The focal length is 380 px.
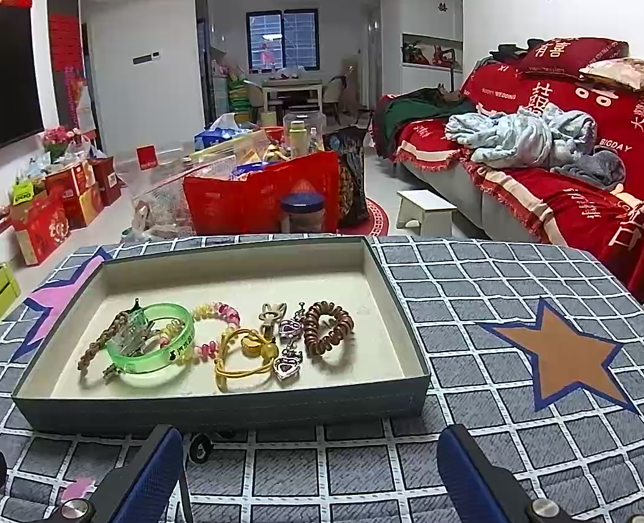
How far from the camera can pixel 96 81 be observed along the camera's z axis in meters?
3.82

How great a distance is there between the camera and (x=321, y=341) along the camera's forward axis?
0.27 meters

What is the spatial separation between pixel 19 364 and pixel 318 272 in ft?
1.05

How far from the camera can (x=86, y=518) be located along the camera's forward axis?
5.5 centimetres

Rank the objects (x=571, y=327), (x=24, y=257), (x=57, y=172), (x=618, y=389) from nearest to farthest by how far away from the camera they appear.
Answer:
(x=618, y=389) → (x=571, y=327) → (x=24, y=257) → (x=57, y=172)

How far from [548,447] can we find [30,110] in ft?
10.61

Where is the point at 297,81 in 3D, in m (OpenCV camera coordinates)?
(-0.352, -2.863, 5.601)

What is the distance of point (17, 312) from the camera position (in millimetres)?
353

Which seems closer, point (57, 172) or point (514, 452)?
point (514, 452)

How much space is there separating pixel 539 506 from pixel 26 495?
0.28m

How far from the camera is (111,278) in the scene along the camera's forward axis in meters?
0.38

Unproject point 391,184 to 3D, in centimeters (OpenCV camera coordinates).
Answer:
(49.7, -55.9, 269.8)

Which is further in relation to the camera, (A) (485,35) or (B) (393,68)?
(B) (393,68)

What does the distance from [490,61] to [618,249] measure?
238.2 cm

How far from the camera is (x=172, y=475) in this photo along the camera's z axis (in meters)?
0.09

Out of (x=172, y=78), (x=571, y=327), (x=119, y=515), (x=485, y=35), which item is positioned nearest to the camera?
(x=119, y=515)

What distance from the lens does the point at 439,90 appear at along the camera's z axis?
110.23 inches

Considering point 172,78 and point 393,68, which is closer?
point 172,78

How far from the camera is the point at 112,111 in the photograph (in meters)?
4.02

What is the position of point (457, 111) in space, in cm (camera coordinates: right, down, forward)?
(99.8, -115.1, 260.2)

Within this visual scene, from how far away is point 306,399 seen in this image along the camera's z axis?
0.21 m

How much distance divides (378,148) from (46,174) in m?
2.39

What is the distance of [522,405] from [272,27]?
646.7cm
